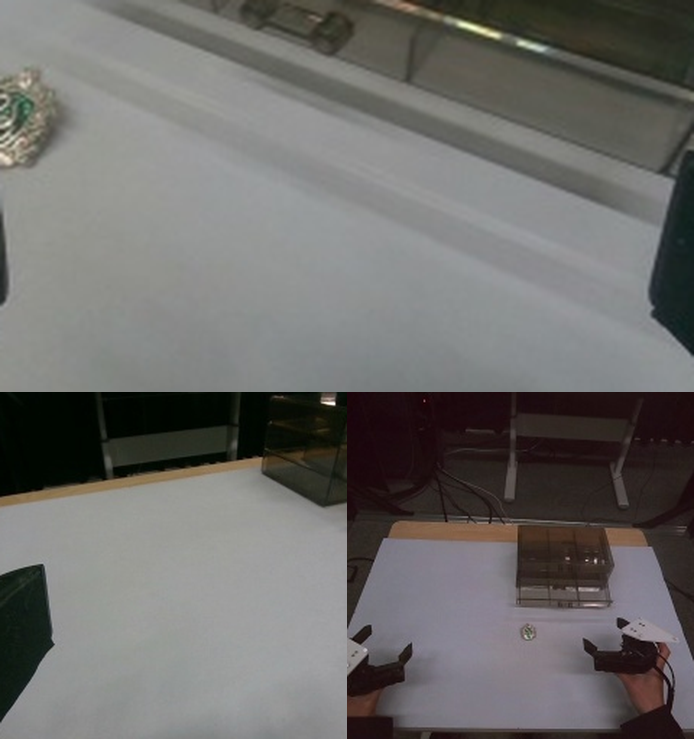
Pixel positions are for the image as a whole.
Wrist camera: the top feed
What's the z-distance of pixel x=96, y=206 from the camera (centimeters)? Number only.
20.7
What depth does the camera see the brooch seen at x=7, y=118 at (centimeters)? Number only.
21.5
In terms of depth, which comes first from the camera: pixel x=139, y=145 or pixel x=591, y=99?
pixel x=591, y=99
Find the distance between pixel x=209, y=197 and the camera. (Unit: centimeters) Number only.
21.3
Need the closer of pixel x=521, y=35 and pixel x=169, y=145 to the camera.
pixel x=521, y=35
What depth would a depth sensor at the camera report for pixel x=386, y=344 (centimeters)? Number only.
18.6
